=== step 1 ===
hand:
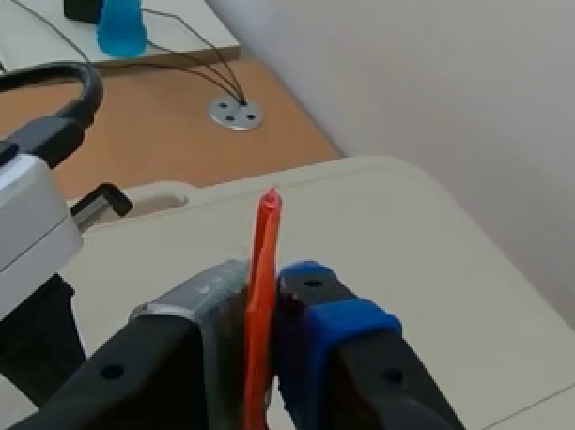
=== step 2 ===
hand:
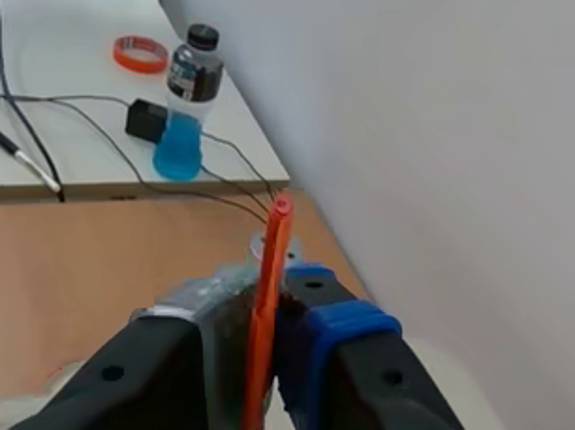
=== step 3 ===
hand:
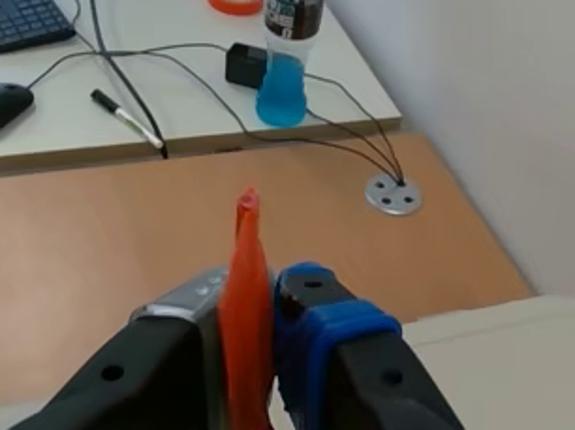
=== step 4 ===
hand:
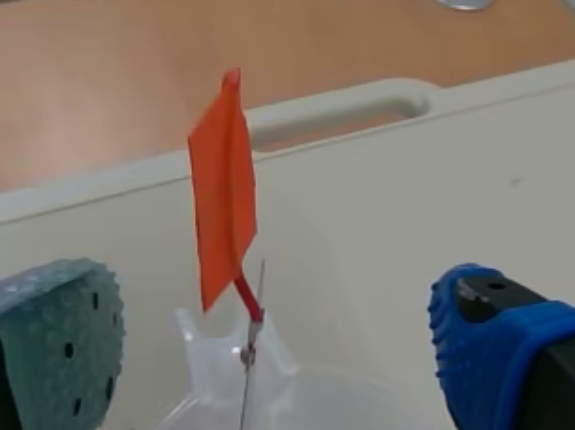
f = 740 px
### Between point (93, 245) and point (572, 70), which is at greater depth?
Point (572, 70) is further away.

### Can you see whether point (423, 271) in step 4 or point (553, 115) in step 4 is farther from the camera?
point (553, 115) in step 4

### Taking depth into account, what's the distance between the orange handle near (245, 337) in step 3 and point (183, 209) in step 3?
Approximately 77.5 cm.

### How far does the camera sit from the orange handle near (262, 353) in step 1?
Roughly 11.6 cm from the viewpoint.

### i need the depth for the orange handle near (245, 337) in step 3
Roughly 11.4 cm.

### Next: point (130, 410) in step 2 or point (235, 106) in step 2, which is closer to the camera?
Should be point (130, 410) in step 2.

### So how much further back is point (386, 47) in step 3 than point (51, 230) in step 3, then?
Point (386, 47) in step 3 is 26.8 cm farther back.

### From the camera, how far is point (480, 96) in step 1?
Approximately 77.2 cm.

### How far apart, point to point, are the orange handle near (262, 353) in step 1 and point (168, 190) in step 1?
approx 48.6 cm

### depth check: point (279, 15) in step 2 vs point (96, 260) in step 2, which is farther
Point (279, 15) in step 2 is farther.

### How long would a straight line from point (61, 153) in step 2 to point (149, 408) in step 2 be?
About 100.6 cm apart.

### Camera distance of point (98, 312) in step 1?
I'd estimate 49.2 cm.

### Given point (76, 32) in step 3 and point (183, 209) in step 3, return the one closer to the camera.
That's point (183, 209) in step 3.

